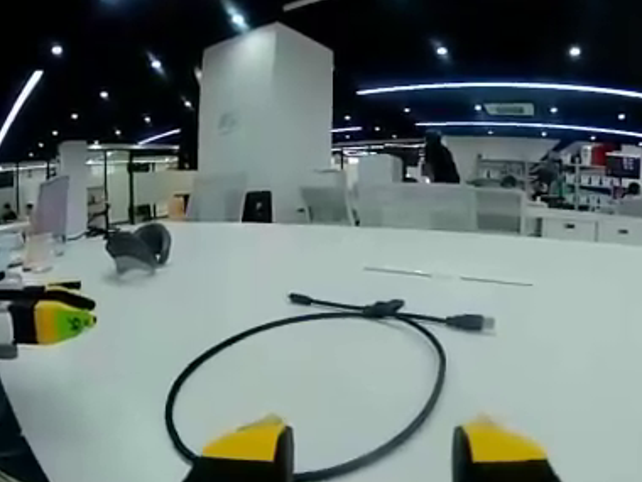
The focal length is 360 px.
If I'm looking through this camera, how far away is the point at (379, 105)? Use m. Roughly is fine.
5.7
Report the depth value at the point at (414, 273). Use m. Roughly is fine.
0.6
Please give distance of the point at (379, 105) from the point at (402, 227). Use m. Roughly is fine.
4.9
Depth reading at the point at (93, 279)? Use m. Roughly is fine.
0.6
depth of the point at (313, 415)
Use m. Roughly is fine.
0.2
